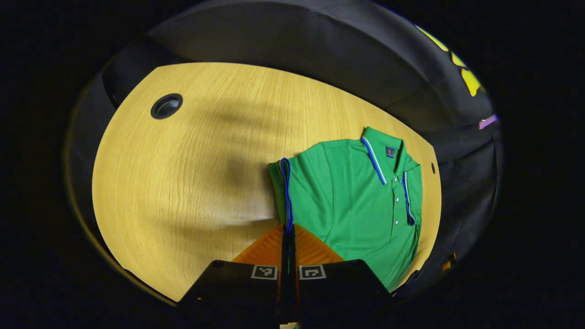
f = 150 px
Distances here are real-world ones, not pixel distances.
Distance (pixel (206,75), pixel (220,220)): 25.5 centimetres.
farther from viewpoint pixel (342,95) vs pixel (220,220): Pixel (342,95).
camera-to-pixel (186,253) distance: 9.9 centimetres.
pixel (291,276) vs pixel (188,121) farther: Pixel (188,121).
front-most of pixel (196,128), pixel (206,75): Pixel (196,128).
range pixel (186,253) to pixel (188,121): 18.0 centimetres.
